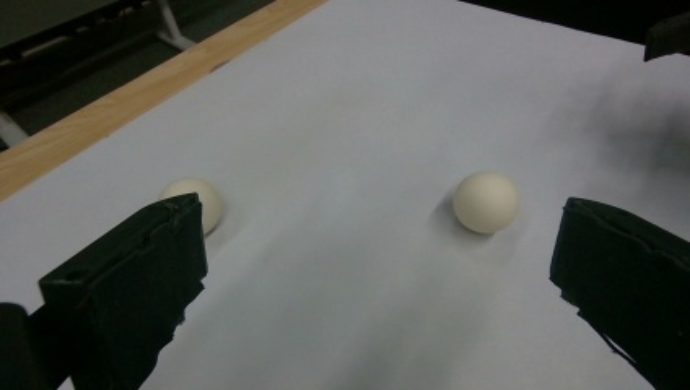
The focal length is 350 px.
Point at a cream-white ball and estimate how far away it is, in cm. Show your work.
Position in the image: (487, 195)
Opposite edges: (457, 216), (515, 187)
Size in pixels = √((515 - 457)² + (216 - 187)²) = 65 px
True size ≈ 3.9 cm
Distance = focal length × true size / size in pixels = 350 × 3.9 / 65 = 21.0 cm
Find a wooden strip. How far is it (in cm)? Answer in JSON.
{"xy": [31, 158], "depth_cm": 33.0}
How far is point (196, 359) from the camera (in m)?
0.193
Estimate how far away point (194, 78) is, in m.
0.401
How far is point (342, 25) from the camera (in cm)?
42.4
